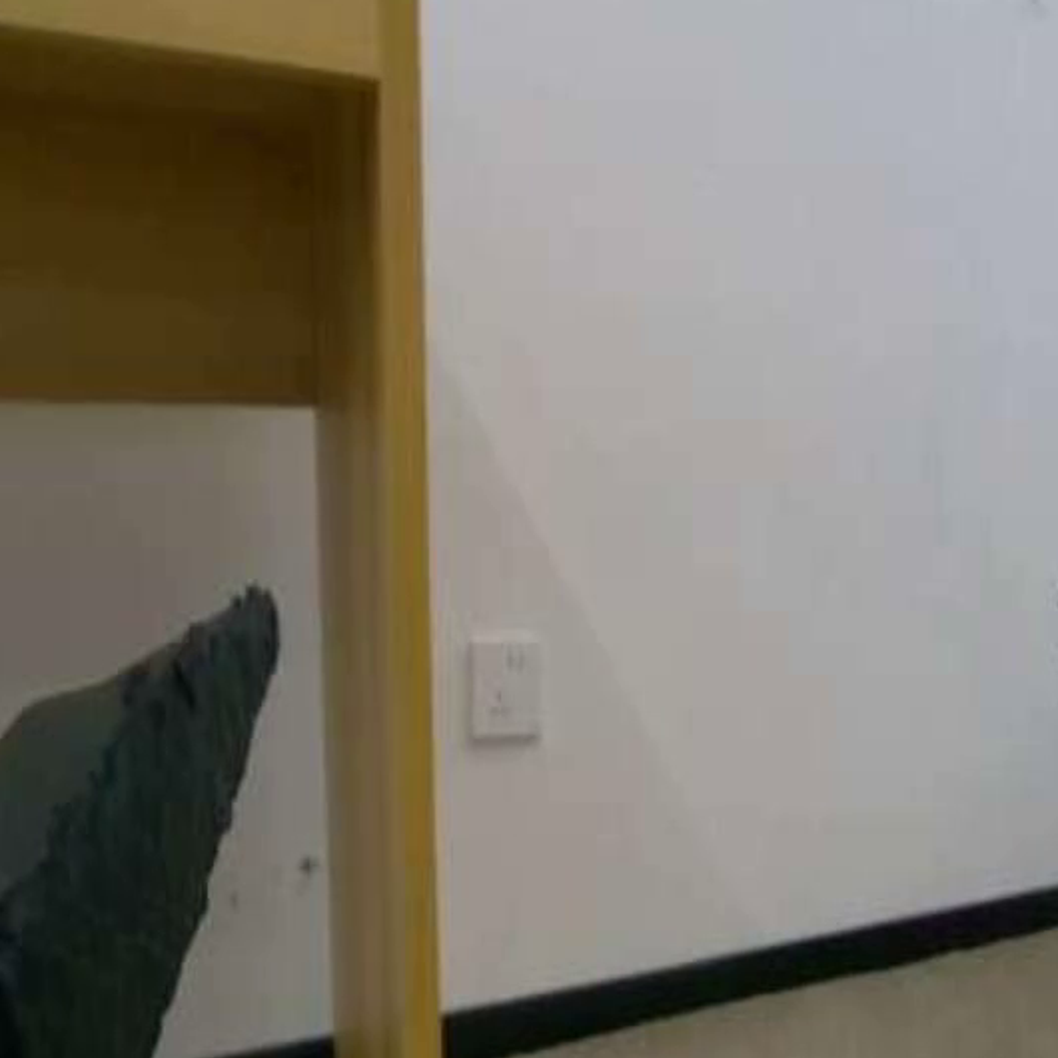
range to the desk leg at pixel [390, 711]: 61.4cm
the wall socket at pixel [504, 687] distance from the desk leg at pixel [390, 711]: 51.2cm
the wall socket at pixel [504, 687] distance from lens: 112.5cm
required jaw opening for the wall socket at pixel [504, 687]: 8.6cm
